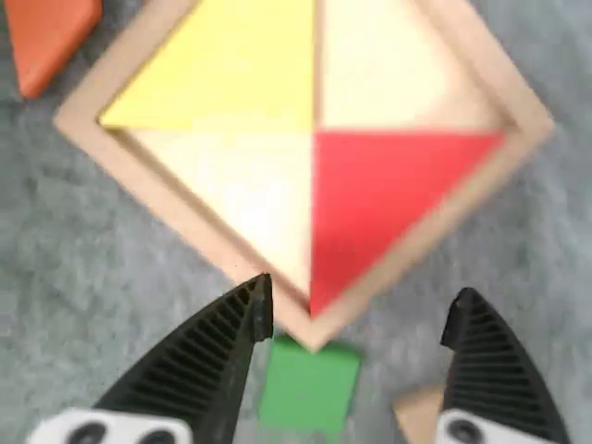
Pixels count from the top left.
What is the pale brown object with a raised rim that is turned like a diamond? A wooden puzzle tray
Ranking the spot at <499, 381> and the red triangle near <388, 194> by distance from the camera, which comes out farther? red triangle near <388, 194>
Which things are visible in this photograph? Puzzle tray, yellow, red, green and orange pieces, a tan piece, gripper fingers, grey surface
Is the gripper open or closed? Open
